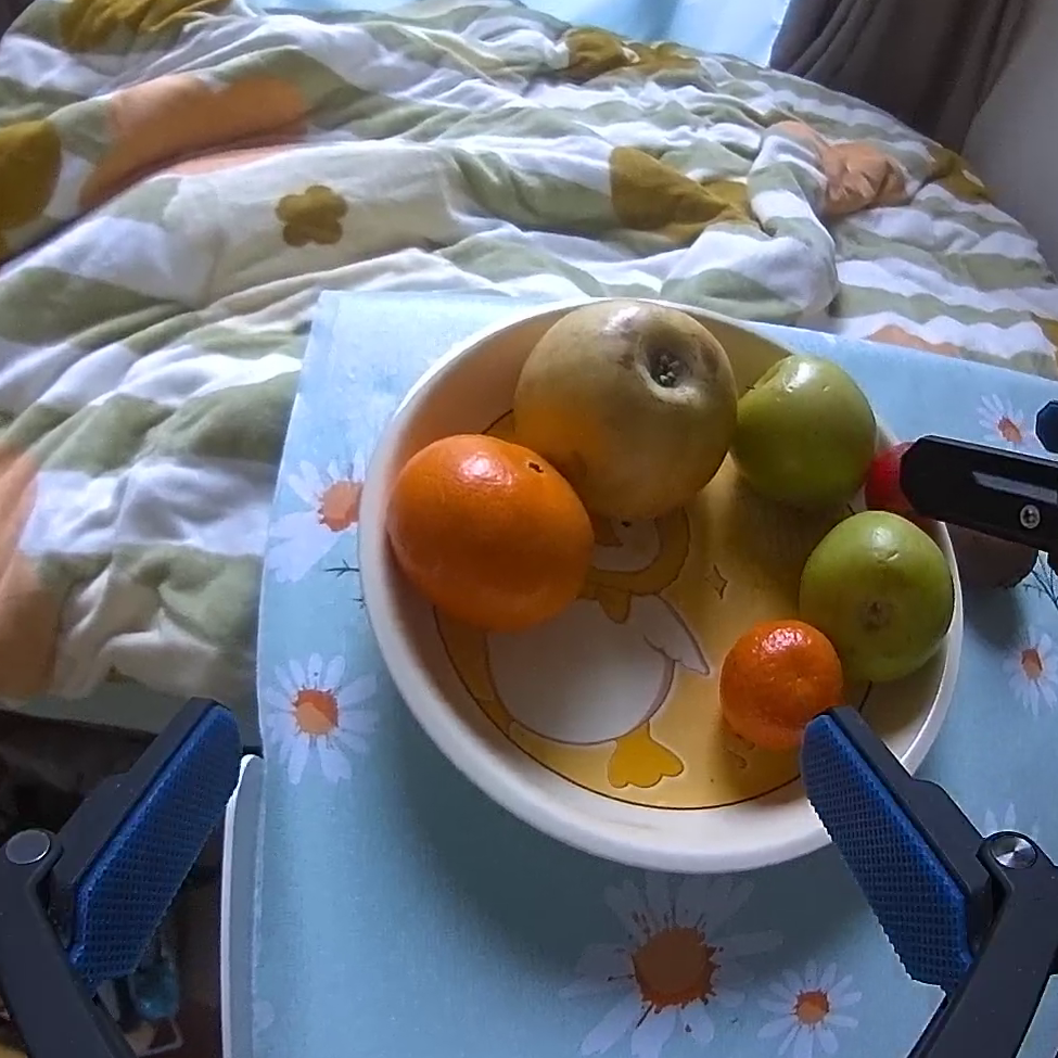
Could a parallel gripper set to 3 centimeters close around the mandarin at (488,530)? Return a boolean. false
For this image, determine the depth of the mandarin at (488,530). I'd say 16.3 centimeters.
